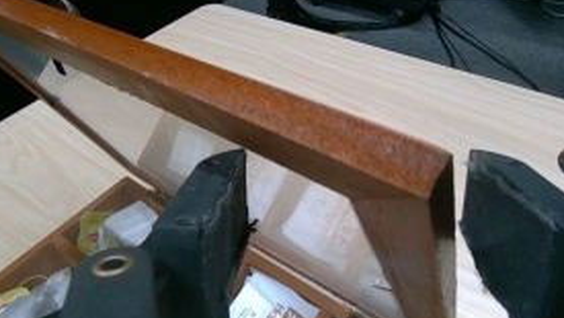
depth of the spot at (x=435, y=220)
approx. 0.068 meters
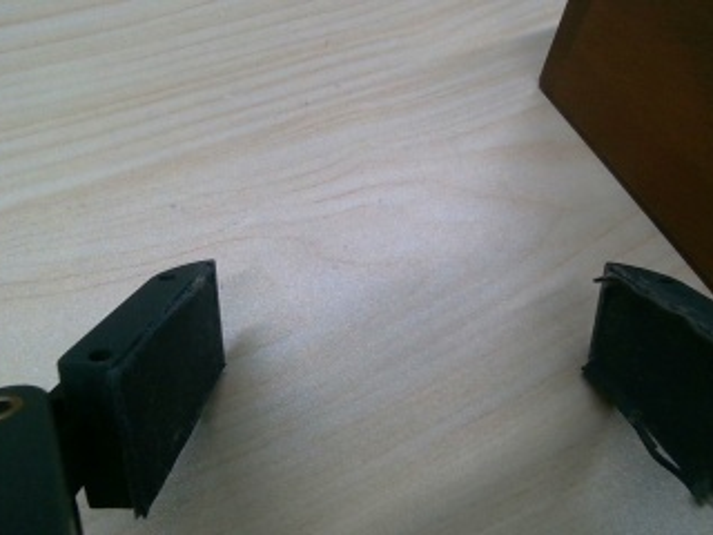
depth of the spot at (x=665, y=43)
approx. 0.095 meters
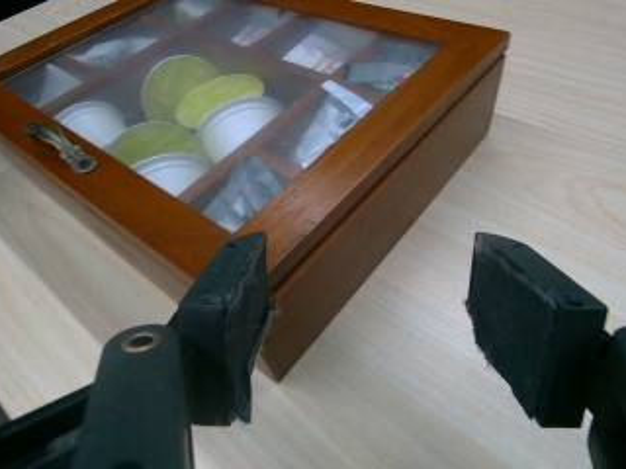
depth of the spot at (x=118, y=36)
approx. 0.288 meters
